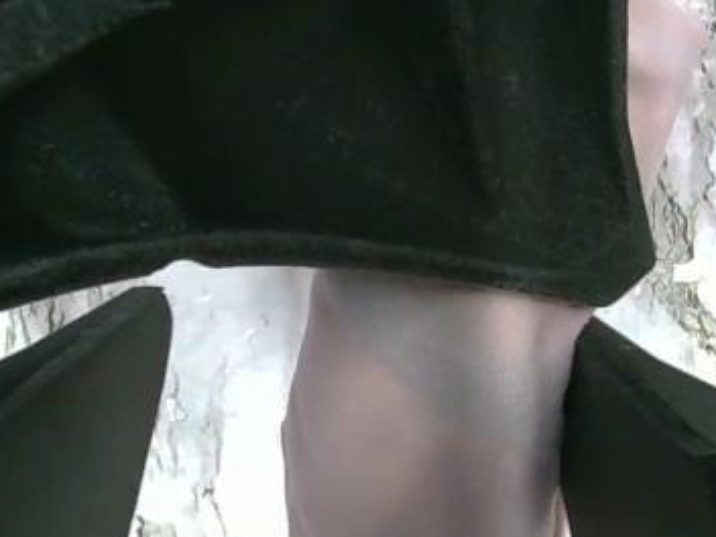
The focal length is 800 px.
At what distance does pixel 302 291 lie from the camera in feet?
0.734

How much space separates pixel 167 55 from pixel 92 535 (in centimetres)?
7.6

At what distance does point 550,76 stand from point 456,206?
2.0cm

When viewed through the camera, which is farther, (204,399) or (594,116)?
(204,399)

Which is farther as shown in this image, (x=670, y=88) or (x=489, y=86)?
(x=670, y=88)

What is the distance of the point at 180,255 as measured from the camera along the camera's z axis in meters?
0.069

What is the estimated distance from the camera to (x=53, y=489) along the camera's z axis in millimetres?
104

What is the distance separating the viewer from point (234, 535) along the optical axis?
23.7 cm

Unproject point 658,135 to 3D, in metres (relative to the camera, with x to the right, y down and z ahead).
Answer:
(0.045, -0.020, 0.117)

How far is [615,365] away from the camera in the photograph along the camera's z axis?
0.106 m

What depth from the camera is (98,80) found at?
0.207 ft

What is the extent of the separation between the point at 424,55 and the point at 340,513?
6.6 centimetres

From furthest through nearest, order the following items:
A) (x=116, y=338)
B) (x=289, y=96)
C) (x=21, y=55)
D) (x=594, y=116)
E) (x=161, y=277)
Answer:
(x=161, y=277)
(x=116, y=338)
(x=594, y=116)
(x=289, y=96)
(x=21, y=55)

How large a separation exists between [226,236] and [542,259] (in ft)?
0.167

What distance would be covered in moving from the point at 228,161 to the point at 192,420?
16.9 centimetres

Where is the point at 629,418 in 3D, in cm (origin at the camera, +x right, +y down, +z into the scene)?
(3.2, 1.8, 9.5)

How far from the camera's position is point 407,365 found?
10.9 centimetres

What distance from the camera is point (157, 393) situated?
0.148 m

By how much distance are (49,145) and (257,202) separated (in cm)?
2.4

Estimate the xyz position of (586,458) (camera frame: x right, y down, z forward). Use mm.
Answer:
(33, 27, 115)

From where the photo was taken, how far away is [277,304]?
226 millimetres

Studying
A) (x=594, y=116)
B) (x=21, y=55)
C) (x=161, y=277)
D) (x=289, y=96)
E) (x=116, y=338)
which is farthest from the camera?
(x=161, y=277)

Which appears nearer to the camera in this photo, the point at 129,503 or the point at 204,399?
the point at 129,503
